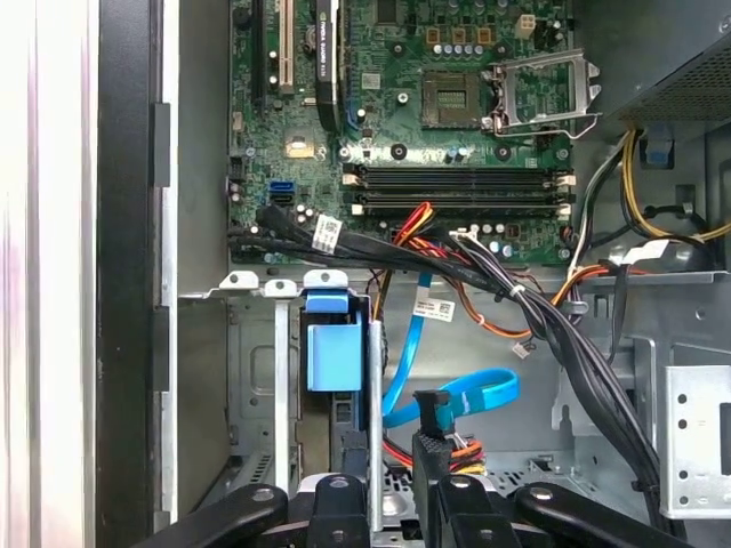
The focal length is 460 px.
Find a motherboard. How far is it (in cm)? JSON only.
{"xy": [374, 111], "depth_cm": 32.6}
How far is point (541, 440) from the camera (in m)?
0.337
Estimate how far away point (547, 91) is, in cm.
32.7
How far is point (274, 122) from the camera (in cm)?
32.3
